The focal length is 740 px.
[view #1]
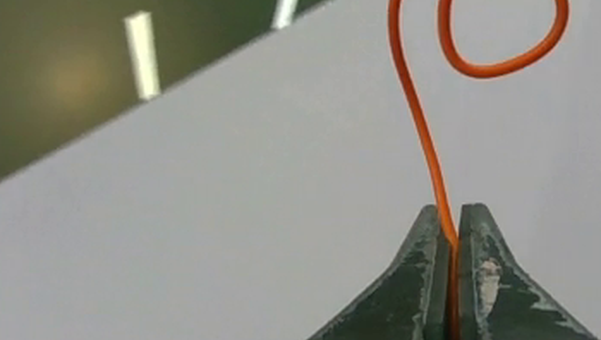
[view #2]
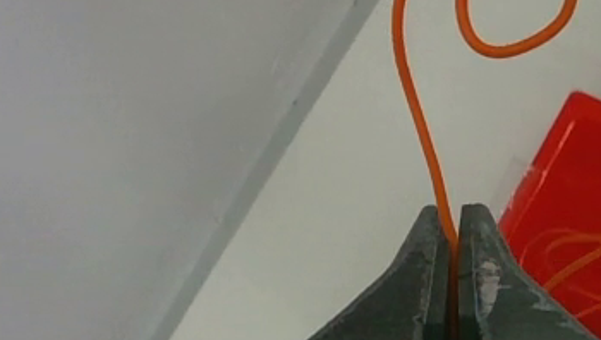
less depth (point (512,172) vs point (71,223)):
Point (512,172).
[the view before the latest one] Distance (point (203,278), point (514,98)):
36.6cm.
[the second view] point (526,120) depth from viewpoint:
38.0cm.
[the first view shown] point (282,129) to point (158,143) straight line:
11.3cm.
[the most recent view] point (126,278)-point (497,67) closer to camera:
Point (497,67).
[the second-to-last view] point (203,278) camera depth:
70.9cm.
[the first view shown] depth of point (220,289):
70.9cm.
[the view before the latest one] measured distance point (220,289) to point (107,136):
17.3cm.
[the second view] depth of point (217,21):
45.1cm.
